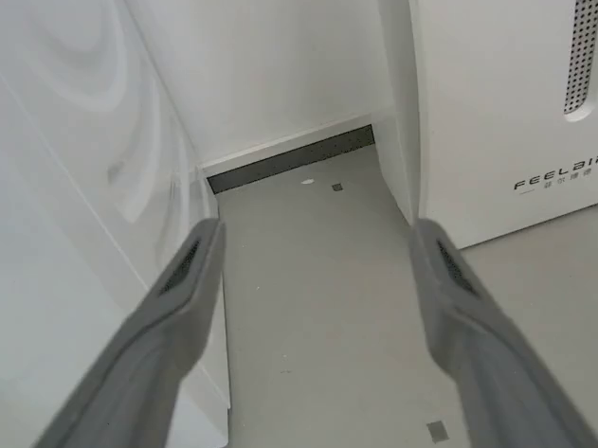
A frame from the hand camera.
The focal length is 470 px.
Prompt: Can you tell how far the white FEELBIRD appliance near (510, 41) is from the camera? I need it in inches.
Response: 17.0

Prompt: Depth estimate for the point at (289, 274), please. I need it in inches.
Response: 27.9

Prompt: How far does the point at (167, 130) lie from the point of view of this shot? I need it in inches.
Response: 26.6

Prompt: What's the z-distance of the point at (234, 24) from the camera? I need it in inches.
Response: 28.5

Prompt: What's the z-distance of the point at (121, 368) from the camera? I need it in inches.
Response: 2.8

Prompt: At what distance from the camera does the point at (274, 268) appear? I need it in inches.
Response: 28.6

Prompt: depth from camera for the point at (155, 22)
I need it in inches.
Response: 27.8

